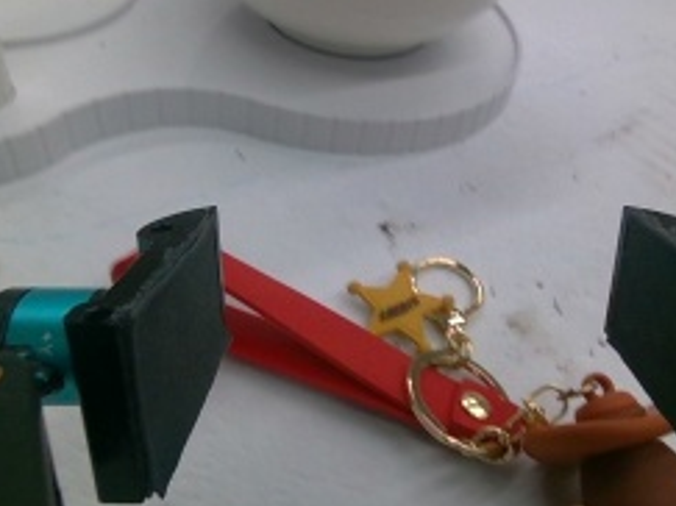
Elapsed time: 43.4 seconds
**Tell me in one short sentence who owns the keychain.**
I can't tell who owns the keychain from a photo.

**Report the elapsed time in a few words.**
43.4 seconds

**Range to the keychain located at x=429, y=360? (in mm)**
159mm

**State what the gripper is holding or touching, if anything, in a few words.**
Nothing; the jaws are open

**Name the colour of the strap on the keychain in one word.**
Red

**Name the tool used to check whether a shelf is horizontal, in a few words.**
A spirit level

